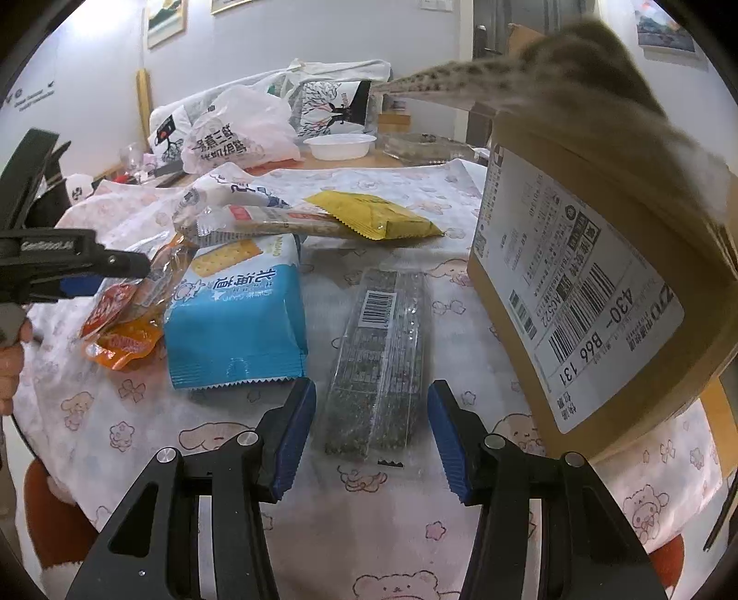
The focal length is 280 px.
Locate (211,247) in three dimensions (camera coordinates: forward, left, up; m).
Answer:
(0.157, 0.099, 0.043)

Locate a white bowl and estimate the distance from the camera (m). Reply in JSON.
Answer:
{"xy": [339, 145], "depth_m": 0.435}

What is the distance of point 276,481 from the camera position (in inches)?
2.46

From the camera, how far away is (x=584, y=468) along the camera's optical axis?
0.180 ft

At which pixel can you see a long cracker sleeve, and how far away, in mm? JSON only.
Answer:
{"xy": [277, 224], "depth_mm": 161}

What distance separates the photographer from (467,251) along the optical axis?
8.95 inches

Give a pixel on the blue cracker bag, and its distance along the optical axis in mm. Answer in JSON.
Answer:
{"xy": [235, 318], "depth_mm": 118}

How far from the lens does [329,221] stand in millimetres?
192

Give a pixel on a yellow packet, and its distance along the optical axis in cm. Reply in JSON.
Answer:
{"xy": [374, 217], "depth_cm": 18.9}

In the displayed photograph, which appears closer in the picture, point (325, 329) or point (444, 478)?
point (444, 478)

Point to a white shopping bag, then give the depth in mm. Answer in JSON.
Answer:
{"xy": [235, 134], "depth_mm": 361}

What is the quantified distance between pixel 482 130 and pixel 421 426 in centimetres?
208.2

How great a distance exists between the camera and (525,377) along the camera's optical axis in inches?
4.94

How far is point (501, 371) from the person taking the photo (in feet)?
0.45

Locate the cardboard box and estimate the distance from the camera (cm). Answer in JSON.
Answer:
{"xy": [576, 295], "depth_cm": 8.5}

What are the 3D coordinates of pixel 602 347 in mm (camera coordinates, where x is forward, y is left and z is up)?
(72, -80, -11)

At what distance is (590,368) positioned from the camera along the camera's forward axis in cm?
7.8

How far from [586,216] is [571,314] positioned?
38mm

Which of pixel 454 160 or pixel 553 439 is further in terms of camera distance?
pixel 454 160

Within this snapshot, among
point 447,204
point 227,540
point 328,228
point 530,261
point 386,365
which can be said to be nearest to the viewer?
point 227,540

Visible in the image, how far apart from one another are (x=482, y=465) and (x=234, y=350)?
10.9 centimetres

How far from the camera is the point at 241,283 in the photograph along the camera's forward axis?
5.06 inches

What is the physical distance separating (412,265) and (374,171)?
266 mm
